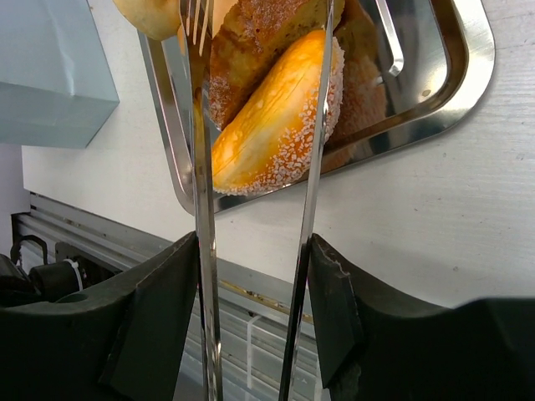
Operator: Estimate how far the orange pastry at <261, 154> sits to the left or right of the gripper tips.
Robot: right: 0.002 m
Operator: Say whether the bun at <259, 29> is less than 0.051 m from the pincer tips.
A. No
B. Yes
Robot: A
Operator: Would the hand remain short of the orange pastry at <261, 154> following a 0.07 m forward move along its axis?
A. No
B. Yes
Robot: A
